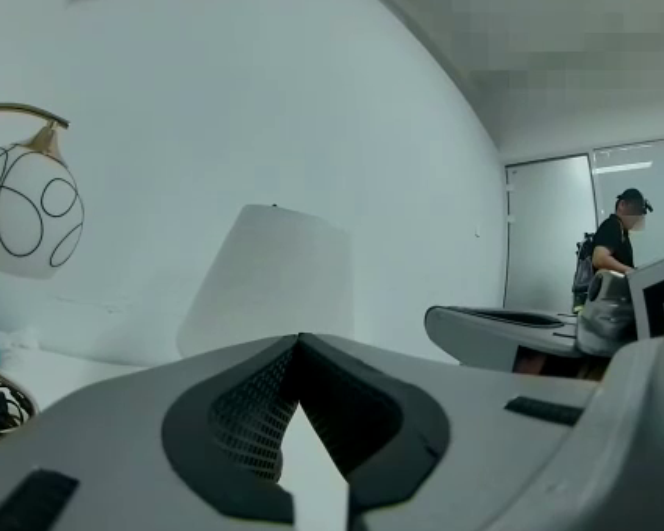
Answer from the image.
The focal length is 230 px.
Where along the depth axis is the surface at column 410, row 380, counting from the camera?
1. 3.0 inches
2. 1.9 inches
1
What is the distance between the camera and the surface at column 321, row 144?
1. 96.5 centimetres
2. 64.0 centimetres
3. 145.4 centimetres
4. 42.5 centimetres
2
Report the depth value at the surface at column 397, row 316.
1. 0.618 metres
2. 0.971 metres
2
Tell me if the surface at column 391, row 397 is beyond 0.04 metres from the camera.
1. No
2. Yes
2
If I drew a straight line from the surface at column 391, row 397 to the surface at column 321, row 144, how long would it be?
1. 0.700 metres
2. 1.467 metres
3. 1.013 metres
1
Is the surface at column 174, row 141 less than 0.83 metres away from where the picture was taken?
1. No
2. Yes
2
